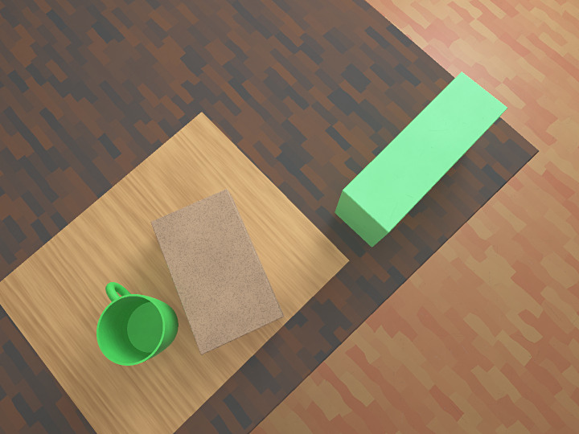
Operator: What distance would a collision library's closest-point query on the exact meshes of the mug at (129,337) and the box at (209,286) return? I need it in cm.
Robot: 2 cm
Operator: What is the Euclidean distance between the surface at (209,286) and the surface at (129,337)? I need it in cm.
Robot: 13 cm
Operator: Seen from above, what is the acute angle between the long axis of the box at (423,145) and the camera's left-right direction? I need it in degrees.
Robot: 45 deg
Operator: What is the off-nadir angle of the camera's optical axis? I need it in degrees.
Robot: 13 deg
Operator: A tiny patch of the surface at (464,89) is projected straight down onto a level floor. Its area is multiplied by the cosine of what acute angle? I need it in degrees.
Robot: 0 deg
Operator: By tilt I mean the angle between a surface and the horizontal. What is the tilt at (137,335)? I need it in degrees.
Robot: 0 deg
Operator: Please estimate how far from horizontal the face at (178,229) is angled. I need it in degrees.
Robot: 0 deg
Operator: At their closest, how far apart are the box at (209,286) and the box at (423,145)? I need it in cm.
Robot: 12 cm
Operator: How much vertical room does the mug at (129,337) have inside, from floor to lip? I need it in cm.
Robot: 6 cm
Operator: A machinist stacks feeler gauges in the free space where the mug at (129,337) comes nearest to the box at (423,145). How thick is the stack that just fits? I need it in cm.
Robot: 24 cm
